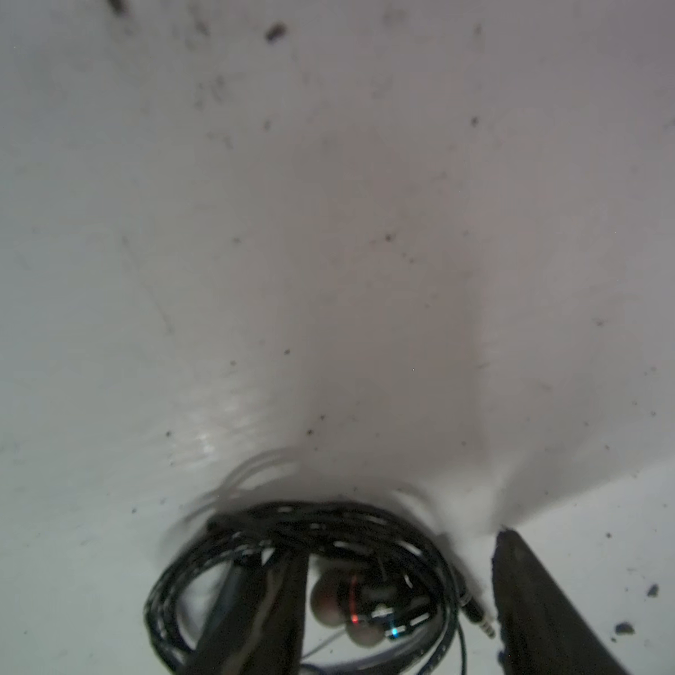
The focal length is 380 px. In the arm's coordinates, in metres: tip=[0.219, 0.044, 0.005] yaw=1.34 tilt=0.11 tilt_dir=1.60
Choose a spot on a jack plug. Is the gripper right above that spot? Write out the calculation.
Jack plug: pixel (478, 617)
Spot straight below the gripper: (396, 551)
Error right in the image ≈ 0.025 m
Error up in the image ≈ -0.033 m
Image right, in the arm's axes = (cos(yaw), sin(yaw)) = (cos(1.34), sin(1.34)) = (0.229, 0.973)
Image up, in the arm's axes = (-sin(yaw), cos(yaw)) = (-0.973, 0.229)
Move = error right * image right + error up * image up = 0.025 * (0.229, 0.973) + (-0.033) * (-0.973, 0.229) = (0.038, 0.017) m
New position = tip + move = (0.219, 0.044) + (0.038, 0.017) = (0.257, 0.061) m
Length of the move = sqrt(0.038^2 + 0.017^2) = 0.042 m
Lined up (within 0.02 m)? 0.042 >= 0.02, so no
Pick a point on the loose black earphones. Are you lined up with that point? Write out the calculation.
Loose black earphones: pixel (336, 599)
Spot straight below the gripper: (396, 551)
Error right in the image ≈ -0.016 m
Error up in the image ≈ -0.008 m
Image right, in the arm's axes = (cos(yaw), sin(yaw)) = (cos(1.34), sin(1.34)) = (0.229, 0.973)
Image up, in the arm's axes = (-sin(yaw), cos(yaw)) = (-0.973, 0.229)
Move = error right * image right + error up * image up = -0.016 * (0.229, 0.973) + (-0.008) * (-0.973, 0.229) = (0.004, -0.017) m
New position = tip + move = (0.219, 0.044) + (0.004, -0.017) = (0.223, 0.027) m
Length of the move = sqrt(0.004^2 + (-0.017)^2) = 0.017 m
Lined up (within 0.02 m)? 0.017 < 0.02, so yes
